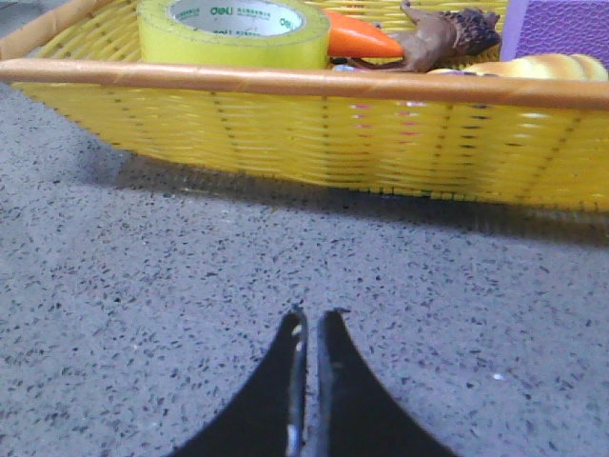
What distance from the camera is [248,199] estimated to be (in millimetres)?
233

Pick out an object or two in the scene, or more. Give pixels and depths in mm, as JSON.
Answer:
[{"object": "purple box", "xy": [557, 28], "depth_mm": 291}, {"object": "orange carrot", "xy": [359, 38], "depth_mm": 323}, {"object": "yellow basket", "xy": [314, 134], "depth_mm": 193}, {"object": "brown toy", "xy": [443, 40], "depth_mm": 339}]

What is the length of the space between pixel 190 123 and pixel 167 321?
8.5 cm

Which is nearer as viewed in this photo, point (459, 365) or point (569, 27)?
point (459, 365)

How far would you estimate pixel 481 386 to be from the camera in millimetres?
154

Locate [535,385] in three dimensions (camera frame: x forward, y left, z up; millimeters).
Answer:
(154, -74, -55)

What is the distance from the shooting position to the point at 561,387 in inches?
6.05

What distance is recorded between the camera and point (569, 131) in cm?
16.5

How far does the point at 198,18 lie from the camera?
0.302 meters

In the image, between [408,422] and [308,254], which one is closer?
[408,422]

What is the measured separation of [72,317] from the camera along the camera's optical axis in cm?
17.4

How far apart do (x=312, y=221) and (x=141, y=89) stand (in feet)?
0.303

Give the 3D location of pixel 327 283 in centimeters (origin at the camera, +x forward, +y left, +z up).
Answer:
(18.8, -0.8, -2.6)

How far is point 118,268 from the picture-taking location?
19.4 cm

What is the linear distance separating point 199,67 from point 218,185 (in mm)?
79

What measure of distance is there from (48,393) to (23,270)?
0.211 ft

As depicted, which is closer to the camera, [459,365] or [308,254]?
[459,365]

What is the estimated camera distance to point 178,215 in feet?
0.729
